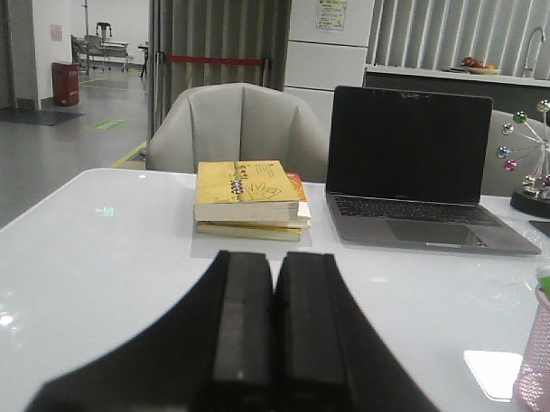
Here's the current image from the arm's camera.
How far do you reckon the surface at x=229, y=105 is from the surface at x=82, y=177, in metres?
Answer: Roughly 0.464 m.
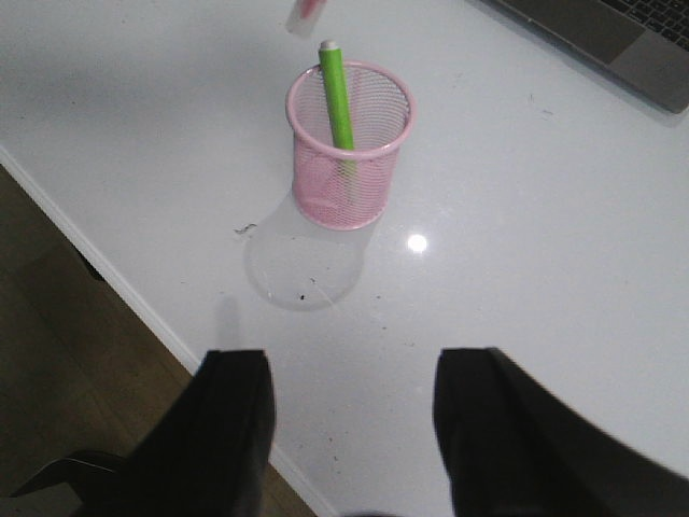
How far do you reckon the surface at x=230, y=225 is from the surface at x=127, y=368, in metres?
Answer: Roughly 0.869 m.
